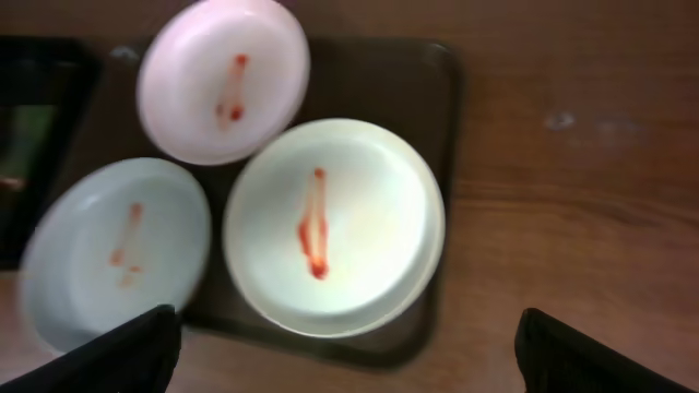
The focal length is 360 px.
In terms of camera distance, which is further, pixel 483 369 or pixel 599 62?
pixel 599 62

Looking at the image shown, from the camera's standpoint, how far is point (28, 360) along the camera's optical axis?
33.7 centimetres

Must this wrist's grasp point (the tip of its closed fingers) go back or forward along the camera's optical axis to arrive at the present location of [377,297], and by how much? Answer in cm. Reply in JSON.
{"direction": "forward", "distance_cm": 19.3}

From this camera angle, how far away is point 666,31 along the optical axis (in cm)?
31.3

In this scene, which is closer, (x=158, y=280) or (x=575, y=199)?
(x=575, y=199)

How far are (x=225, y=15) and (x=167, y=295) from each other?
29.4 cm

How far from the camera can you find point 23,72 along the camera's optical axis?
45.7 centimetres

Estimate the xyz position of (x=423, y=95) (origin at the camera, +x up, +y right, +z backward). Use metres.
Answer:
(0.095, 0.073, -0.338)

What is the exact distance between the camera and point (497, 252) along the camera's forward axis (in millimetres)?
284

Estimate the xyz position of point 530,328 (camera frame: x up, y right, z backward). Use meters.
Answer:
(-0.033, 0.046, -0.088)

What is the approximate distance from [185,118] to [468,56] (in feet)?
0.981

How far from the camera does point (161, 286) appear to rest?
32.7 centimetres

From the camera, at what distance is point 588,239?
0.274 m

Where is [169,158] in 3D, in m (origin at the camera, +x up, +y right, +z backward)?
(0.039, -0.188, -0.375)

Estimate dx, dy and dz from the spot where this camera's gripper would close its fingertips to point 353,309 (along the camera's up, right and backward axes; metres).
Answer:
(-0.058, 0.006, -0.193)

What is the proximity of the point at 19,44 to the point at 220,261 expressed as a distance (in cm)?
38.8

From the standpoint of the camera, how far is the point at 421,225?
292 millimetres

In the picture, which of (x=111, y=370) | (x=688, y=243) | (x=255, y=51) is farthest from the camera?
(x=255, y=51)

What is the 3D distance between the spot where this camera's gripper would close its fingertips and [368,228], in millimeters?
212

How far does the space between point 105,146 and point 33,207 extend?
0.307ft

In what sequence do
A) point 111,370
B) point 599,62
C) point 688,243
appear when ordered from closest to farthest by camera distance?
point 111,370
point 688,243
point 599,62

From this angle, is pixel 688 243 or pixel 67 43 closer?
pixel 688 243

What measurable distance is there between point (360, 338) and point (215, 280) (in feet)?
0.467

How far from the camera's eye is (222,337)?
1.006ft

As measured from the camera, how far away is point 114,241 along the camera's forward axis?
35.5cm

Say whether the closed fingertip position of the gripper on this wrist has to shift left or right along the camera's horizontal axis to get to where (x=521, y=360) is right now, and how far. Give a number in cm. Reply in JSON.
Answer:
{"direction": "right", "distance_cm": 4.6}

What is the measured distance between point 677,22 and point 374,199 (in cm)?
31.3
